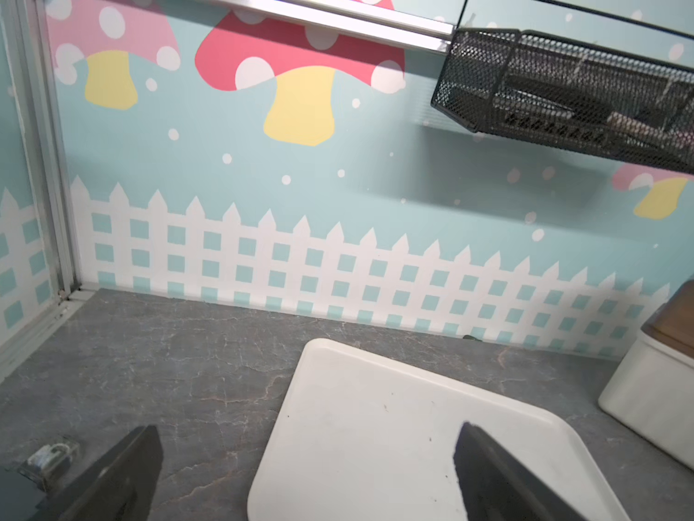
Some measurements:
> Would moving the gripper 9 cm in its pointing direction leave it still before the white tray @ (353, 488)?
yes
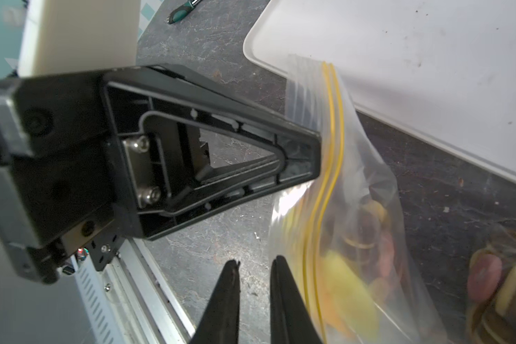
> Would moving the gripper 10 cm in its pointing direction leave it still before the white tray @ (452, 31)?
yes
